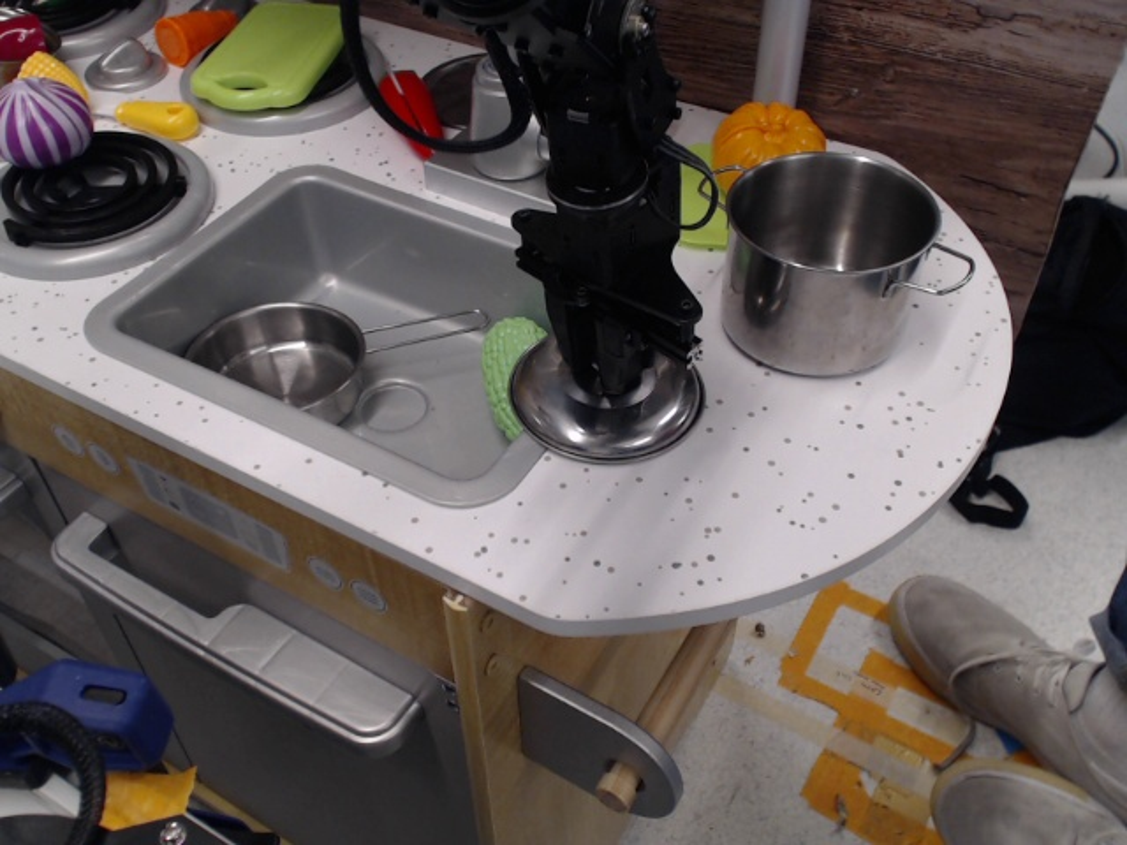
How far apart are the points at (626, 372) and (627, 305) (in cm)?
3.3
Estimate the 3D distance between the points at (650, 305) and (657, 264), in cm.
2.4
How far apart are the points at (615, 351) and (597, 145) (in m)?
0.098
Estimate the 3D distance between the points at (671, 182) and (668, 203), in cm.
0.9
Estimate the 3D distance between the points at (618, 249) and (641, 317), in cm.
3.3
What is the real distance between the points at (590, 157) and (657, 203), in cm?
4.6
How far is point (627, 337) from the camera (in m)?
0.444
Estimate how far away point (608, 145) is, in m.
0.385
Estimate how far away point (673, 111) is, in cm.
40.8
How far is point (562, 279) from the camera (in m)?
0.463
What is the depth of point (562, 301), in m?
0.461
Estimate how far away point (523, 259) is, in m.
0.483
